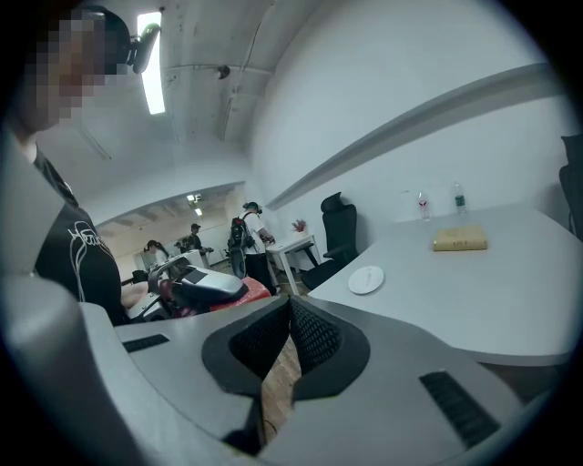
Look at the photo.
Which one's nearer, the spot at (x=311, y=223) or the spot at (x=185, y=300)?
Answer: the spot at (x=185, y=300)
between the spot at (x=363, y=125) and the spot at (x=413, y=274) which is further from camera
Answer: the spot at (x=363, y=125)
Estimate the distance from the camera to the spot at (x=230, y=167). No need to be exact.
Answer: 2.4m
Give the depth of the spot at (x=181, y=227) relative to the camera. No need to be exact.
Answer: 4.4m
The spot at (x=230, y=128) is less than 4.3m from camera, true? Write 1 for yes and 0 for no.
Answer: 1
